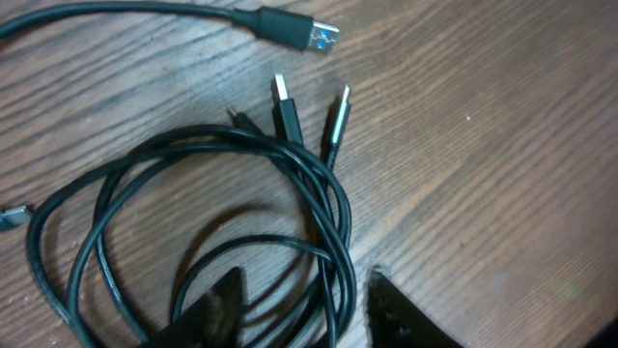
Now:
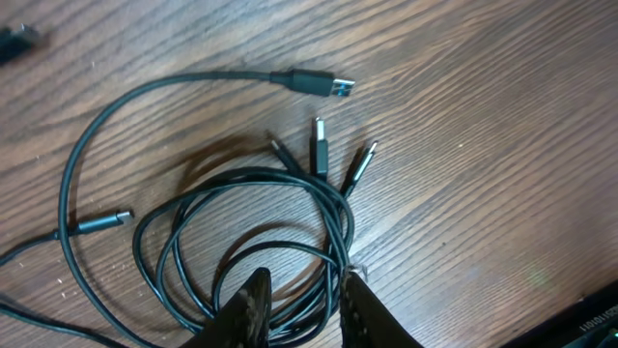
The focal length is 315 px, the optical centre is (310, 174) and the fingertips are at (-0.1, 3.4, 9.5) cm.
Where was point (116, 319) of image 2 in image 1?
out of view
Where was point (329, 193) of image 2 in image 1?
[308, 164]
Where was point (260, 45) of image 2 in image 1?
out of view
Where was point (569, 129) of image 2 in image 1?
[584, 98]
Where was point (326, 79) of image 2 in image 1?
[304, 21]
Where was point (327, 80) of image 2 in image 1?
[305, 23]
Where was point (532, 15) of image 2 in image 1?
out of view
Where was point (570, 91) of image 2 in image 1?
[580, 54]
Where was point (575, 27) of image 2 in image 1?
out of view
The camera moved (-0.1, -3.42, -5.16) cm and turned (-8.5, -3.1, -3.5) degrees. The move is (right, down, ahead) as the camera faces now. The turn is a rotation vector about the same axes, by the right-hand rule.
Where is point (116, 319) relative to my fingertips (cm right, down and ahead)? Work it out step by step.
Match in image 1: out of view, so can't triangulate
Depth by eye ~ 21.3 cm
Right of the camera ~ -13.3 cm
Down from the camera ~ 9.9 cm
From the fingertips = (right, down, depth) - fingertips = (-13.3, 9.9, 21.3) - (-0.1, 3.4, 9.5) = (-13.2, 6.5, 11.8) cm
Is that point where the fingertips would close? no
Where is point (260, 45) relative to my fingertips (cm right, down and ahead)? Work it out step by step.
Match in image 1: out of view, so can't triangulate
Depth by eye ~ 18.3 cm
Right of the camera = (x - centre x) * depth / focal length = (260 - 310) * 18.3 / 315 = -2.9 cm
Down from the camera = (y - centre y) * depth / focal length = (45 - 174) * 18.3 / 315 = -7.5 cm
From the fingertips = (right, down, depth) - fingertips = (-2.9, -7.5, 18.3) - (-0.1, 3.4, 9.5) = (-2.8, -10.9, 8.8) cm
Is that point where the fingertips would close? no
